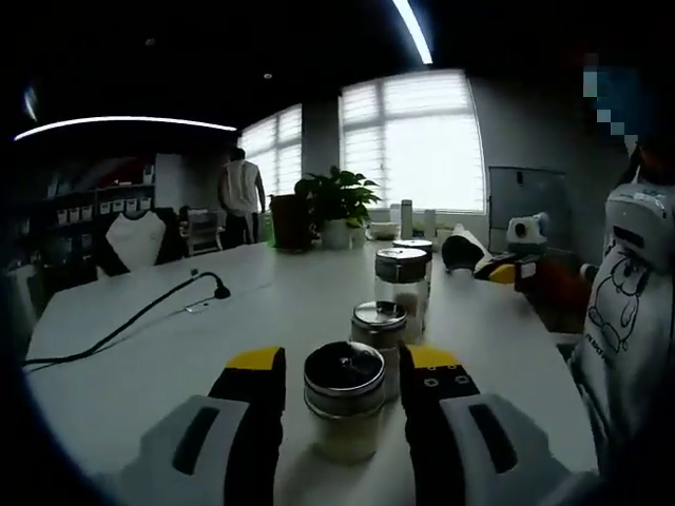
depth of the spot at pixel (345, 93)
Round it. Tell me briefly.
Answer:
Roughly 255 cm from the viewpoint.
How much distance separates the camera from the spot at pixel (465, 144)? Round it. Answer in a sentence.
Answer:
Its depth is about 198 cm.
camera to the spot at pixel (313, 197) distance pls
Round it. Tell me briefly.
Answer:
Around 98 cm.
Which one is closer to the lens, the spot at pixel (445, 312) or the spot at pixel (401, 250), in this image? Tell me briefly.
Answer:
The spot at pixel (401, 250), it seems.
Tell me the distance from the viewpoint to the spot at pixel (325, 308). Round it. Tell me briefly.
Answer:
About 38 cm from the camera.
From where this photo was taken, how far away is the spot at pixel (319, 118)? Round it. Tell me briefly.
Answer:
Somewhere near 278 cm.
